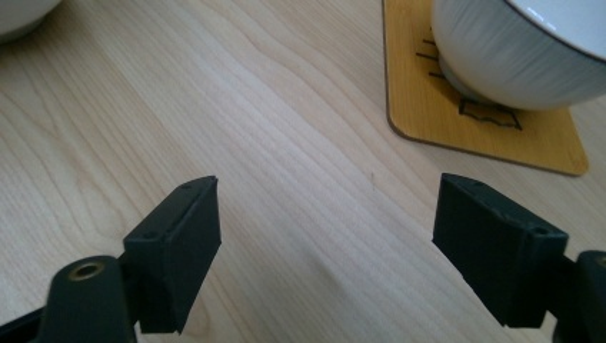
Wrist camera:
### I want to know how far point (549, 105) is from the camera. Report lengths in inches.
6.4 in.

### Report the depth value at the bowl at pixel (522, 59). Report lengths in inches.
5.6 in.

### Which of these two is further from the camera: the coaster at pixel (488, 125), point (418, 219)?
The coaster at pixel (488, 125).

### Estimate the distance from the camera to point (285, 253). Report lengths in inches.
5.3 in.

### How far from the camera would you say point (155, 56) is (inches)?
6.3 in.

### i need the depth for point (180, 300)
Report lengths in inches.
2.7 in.

### What depth does the camera see point (306, 17) at (inches)?
7.8 in.

### Tell me the distance between the camera and point (26, 227). Report lengths in inches.
4.5 in.

